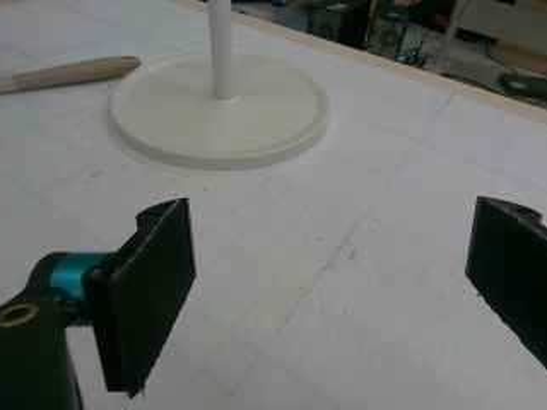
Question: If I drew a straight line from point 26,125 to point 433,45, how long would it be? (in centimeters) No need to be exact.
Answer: 254 cm

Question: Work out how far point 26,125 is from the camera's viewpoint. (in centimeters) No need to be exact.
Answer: 33 cm

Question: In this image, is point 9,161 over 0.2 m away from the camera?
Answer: yes

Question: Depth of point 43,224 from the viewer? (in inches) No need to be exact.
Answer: 10 in

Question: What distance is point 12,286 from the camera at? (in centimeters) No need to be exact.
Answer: 22 cm

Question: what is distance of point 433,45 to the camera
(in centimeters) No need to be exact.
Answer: 232 cm

